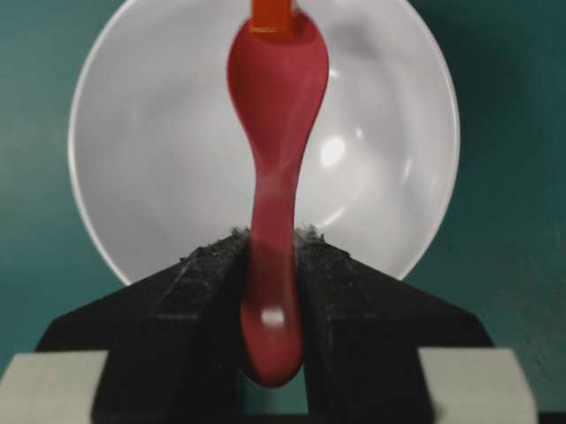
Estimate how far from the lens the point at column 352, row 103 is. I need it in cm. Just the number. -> 26
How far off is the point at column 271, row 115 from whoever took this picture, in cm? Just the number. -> 17
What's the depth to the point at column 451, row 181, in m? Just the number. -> 0.21
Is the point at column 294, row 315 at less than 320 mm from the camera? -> Yes
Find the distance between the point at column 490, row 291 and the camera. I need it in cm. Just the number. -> 27
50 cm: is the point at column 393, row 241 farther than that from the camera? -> No
